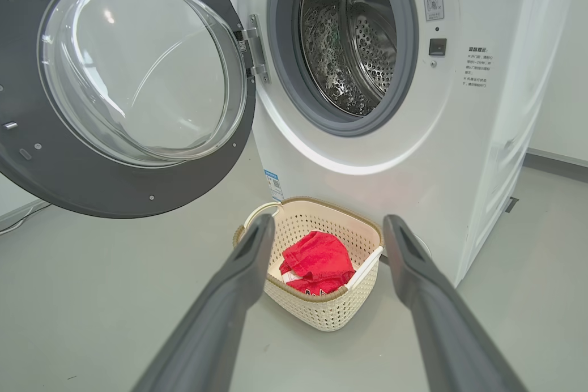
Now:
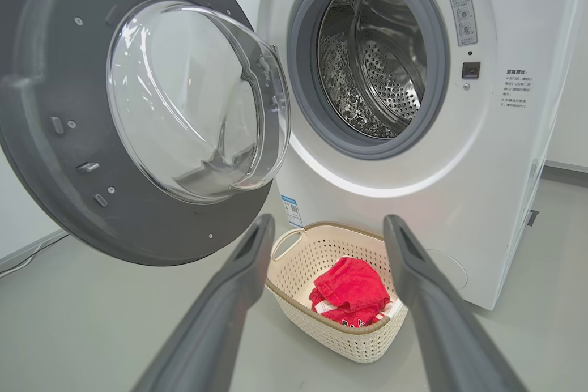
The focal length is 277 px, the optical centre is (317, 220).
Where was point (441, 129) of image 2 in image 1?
[410, 107]
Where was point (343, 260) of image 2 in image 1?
[312, 233]
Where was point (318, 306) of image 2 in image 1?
[284, 276]
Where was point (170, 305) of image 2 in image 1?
[151, 270]
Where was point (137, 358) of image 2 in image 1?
[116, 317]
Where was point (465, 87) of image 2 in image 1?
[432, 64]
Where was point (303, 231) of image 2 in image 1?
[280, 205]
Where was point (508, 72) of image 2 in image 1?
[470, 49]
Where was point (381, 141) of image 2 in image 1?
[357, 118]
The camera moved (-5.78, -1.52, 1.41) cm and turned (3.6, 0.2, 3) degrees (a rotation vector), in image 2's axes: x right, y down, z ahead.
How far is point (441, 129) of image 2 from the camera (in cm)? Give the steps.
Same point in image 1: (410, 107)
Lens distortion: small
Without the rotation = (410, 107) rotated by (-3.6, -0.2, -3) degrees = (401, 122)
Disparity in x = 401 - 441 = -40 px
Pixels from centre = 401 - 317 = 84 px
Depth = (focal length · move right - pixels from centre · move ahead) / disparity = (277 · (-5.78) - 84 · 1.41) / (-40) = (-1601.06 - 118.44) / (-40) = -1719.5 / (-40) = 43.0 cm
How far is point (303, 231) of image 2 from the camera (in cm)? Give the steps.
Same point in image 1: (280, 205)
Lens distortion: small
Without the rotation = (280, 205) rotated by (-3.6, -0.2, -3) degrees = (279, 224)
Disparity in x = 279 - 303 = -24 px
Pixels from centre = 279 - 317 = -38 px
Depth = (focal length · move right - pixels from centre · move ahead) / disparity = (277 · (-5.78) - (-38) · 1.41) / (-24) = (-1601.06 - (-53.58)) / (-24) = -1547.48 / (-24) = 64.5 cm
